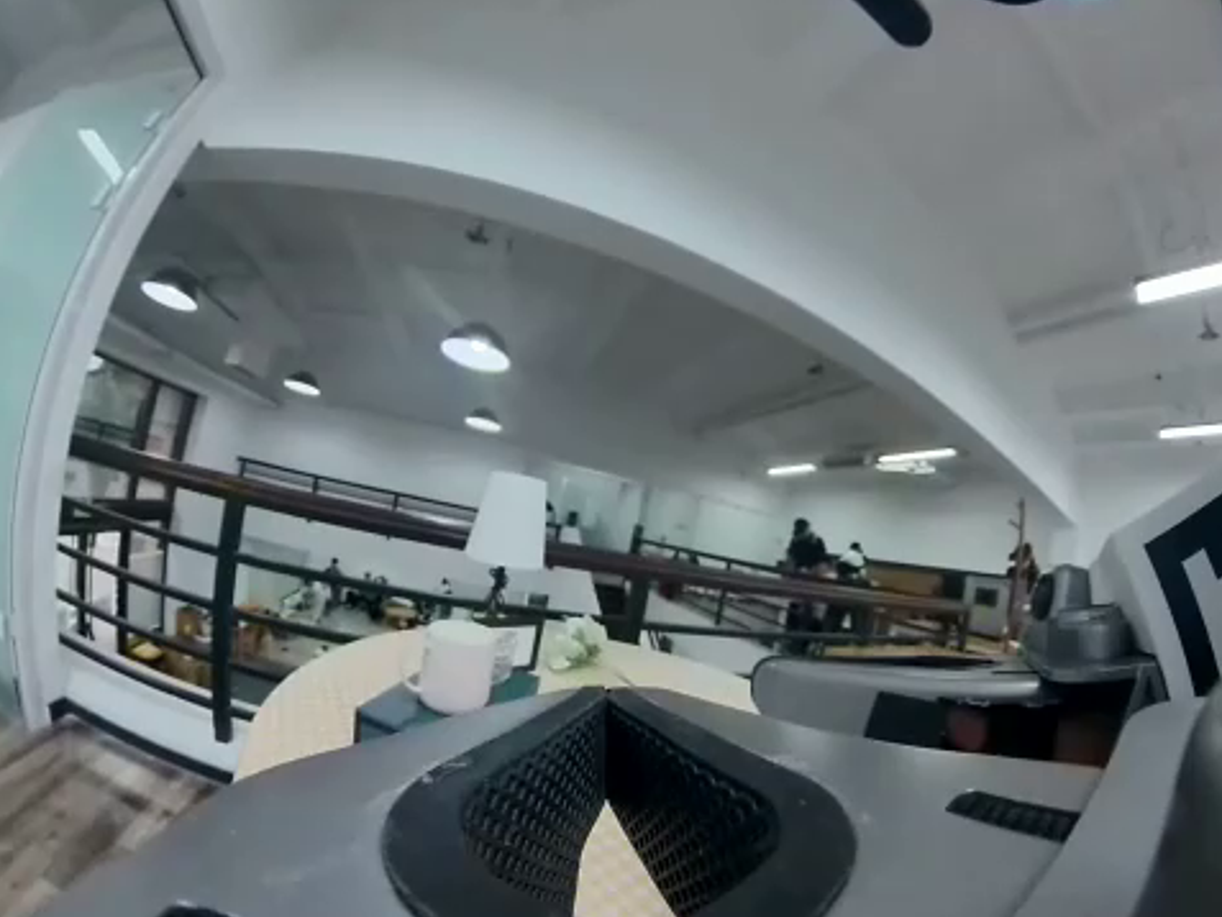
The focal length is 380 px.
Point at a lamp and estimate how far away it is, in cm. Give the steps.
Position in the image: (511, 531)
Endpoints: (467, 541), (544, 541)
Span in pixels = 544 − 467 = 77 px
Actual span ≈ 14.3 cm
Depth = focal length × actual span ÷ span in pixels = 380 × 14.3 ÷ 77 = 70.6 cm
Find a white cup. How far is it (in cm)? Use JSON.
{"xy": [459, 659], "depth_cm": 39.5}
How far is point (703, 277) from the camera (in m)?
1.398
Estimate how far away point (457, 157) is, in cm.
103.1
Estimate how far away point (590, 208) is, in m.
1.163
